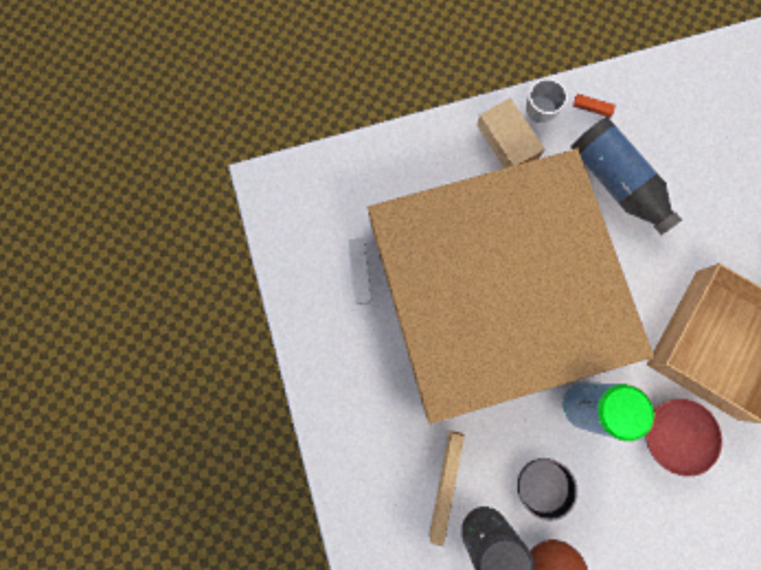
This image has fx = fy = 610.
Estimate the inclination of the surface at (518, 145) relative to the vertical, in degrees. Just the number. 89
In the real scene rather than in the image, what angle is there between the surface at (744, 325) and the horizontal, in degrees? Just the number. 0
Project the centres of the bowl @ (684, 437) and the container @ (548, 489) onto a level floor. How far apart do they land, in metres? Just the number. 0.163
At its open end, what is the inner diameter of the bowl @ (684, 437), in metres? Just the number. 0.080
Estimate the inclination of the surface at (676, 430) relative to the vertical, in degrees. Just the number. 89
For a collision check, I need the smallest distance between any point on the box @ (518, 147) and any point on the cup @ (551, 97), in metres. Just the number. 0.014
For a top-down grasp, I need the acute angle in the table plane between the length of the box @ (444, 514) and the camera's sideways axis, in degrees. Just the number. 77
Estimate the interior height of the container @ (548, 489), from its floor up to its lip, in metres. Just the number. 0.023
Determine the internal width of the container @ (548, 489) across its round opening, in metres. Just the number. 0.059
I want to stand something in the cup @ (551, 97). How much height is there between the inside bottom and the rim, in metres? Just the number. 0.037
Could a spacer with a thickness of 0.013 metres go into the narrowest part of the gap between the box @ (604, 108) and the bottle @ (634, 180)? yes
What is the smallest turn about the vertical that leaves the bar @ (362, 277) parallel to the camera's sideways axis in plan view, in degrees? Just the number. 83
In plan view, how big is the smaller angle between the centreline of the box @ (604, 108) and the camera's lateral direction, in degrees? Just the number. 19
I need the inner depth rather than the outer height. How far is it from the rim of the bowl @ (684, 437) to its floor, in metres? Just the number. 0.022
